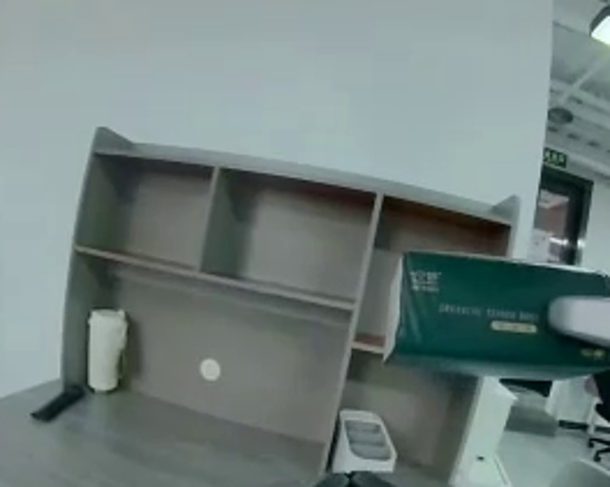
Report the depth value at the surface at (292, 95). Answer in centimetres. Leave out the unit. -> 79.5
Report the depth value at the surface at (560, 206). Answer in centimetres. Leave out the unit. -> 320.7
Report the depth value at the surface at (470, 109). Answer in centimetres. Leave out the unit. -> 73.3
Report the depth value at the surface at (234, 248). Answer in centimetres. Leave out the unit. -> 78.1
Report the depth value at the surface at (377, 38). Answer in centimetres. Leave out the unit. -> 78.0
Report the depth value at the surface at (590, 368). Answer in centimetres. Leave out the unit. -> 17.5
